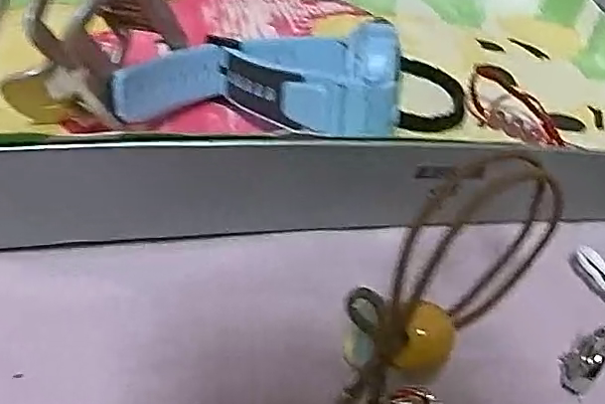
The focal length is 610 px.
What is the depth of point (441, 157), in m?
0.172
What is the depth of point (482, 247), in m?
0.199
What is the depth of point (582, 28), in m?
0.359
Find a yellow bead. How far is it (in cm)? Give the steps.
Position in the image: (430, 335)
Edges: (416, 373), (439, 308)
Apparent size = sqrt((439 - 416)^2 + (373 - 308)^2) = 69 px
Physical size: about 1.6 cm
Depth = focal length * physical size / apparent size = 610 * 1.6 / 69 = 14.1 cm
